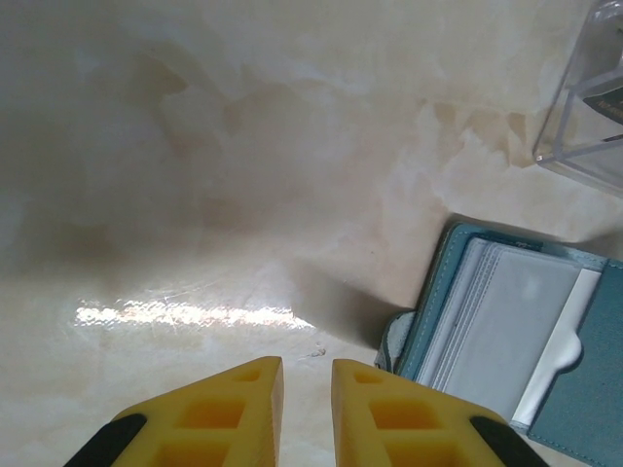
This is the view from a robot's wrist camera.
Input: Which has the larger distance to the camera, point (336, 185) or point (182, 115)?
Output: That's point (336, 185).
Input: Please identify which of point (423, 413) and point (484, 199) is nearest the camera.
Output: It's point (423, 413).
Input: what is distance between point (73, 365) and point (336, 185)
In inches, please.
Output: 4.0 inches
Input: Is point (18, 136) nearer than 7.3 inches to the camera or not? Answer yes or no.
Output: Yes.
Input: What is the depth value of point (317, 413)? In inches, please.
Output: About 6.4 inches from the camera.
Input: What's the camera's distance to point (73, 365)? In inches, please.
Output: Somewhere near 4.6 inches.
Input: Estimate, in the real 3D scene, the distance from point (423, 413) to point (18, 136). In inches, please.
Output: The distance is about 4.5 inches.
